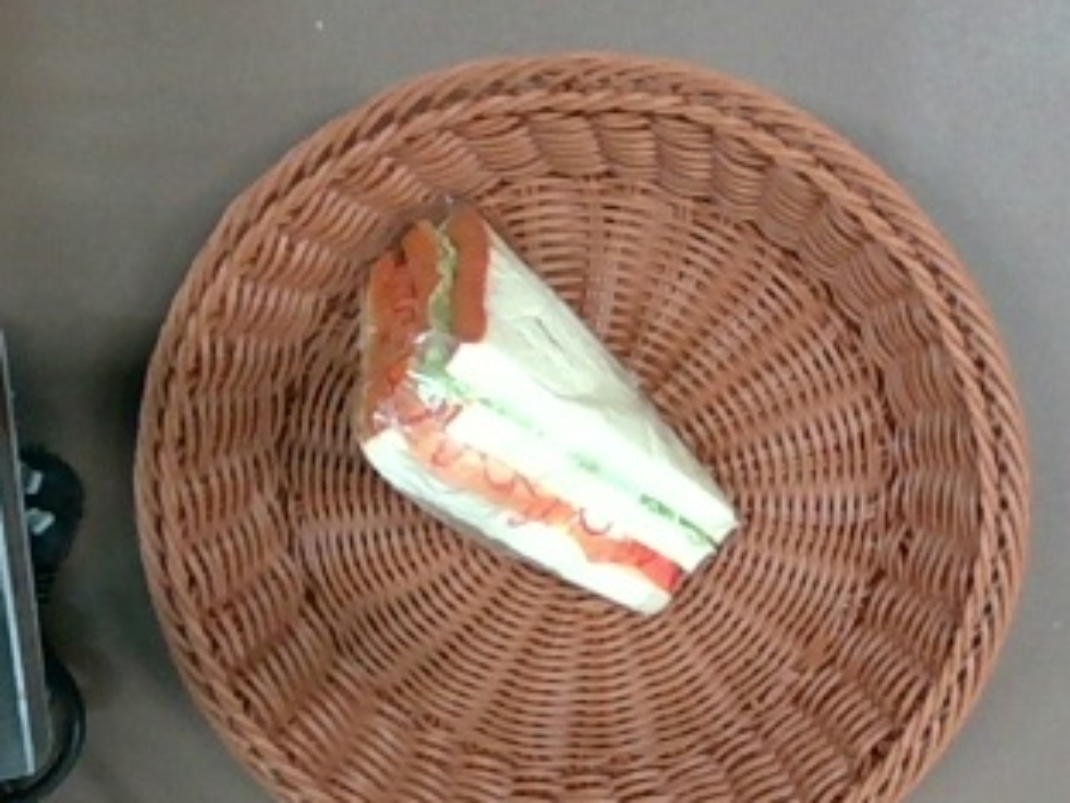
Input: What would a ruler say the sandwich is, lengthwise?
Output: 5.7 inches
Input: Say which is more distant from the camera: the sandwich or the basket.
Output: the basket
